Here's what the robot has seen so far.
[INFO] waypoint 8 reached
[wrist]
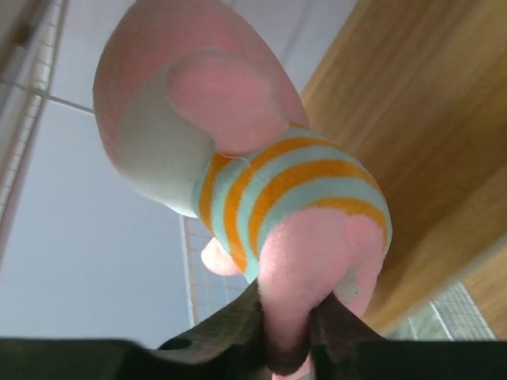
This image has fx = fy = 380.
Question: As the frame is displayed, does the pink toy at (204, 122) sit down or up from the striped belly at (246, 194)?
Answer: Up.

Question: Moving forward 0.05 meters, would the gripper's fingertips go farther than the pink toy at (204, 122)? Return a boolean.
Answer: True

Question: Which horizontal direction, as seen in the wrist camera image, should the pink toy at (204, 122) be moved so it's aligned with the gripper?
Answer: Right.

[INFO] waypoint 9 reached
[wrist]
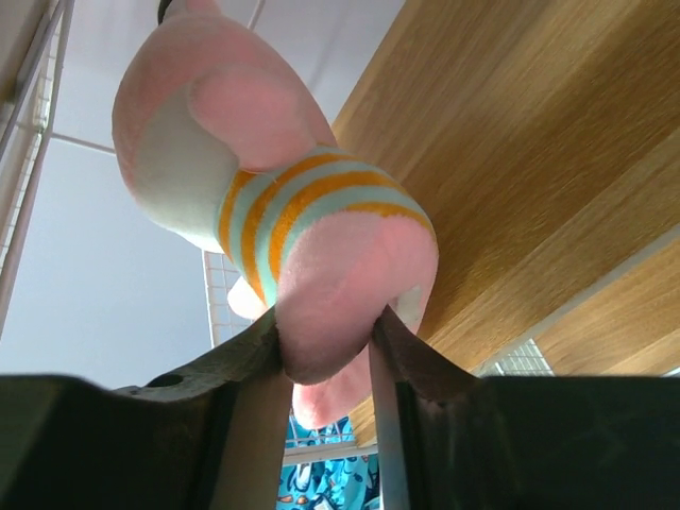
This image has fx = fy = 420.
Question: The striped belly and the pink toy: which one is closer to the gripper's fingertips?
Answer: The striped belly.

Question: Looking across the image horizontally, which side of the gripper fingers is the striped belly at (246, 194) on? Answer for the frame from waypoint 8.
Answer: Left.

